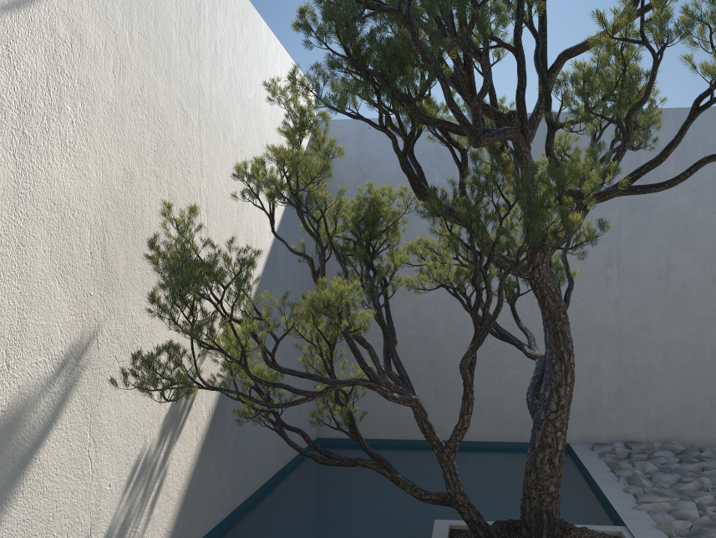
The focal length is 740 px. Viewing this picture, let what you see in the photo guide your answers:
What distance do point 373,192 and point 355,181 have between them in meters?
2.49

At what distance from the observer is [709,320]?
5935 millimetres

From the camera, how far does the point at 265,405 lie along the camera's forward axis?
2755 millimetres

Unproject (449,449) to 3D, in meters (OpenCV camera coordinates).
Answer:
(0.41, 0.81, 3.27)

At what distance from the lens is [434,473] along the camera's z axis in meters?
5.21

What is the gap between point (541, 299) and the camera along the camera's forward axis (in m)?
3.35

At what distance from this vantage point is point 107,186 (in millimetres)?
2778

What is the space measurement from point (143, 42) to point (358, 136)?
3450 millimetres

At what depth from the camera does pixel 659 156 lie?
8.52 feet

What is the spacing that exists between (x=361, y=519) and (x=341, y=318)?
171 centimetres

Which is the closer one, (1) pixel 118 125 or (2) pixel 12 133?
(2) pixel 12 133

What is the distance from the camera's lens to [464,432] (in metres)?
3.25

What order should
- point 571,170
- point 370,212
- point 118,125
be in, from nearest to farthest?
1. point 571,170
2. point 118,125
3. point 370,212

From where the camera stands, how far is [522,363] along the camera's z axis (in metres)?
6.14

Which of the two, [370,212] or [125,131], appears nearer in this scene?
[125,131]

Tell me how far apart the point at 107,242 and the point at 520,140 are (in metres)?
1.60

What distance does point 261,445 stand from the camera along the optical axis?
15.4 feet

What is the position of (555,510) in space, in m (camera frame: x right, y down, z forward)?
(0.87, 1.07, 3.19)

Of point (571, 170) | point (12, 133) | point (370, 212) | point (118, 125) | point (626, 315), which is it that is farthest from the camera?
point (626, 315)

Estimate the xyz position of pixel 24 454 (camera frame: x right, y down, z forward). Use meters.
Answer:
(-1.00, 0.56, 2.21)

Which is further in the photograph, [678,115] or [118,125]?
[678,115]

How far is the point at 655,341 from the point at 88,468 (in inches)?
190

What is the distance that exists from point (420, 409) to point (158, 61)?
1902 millimetres
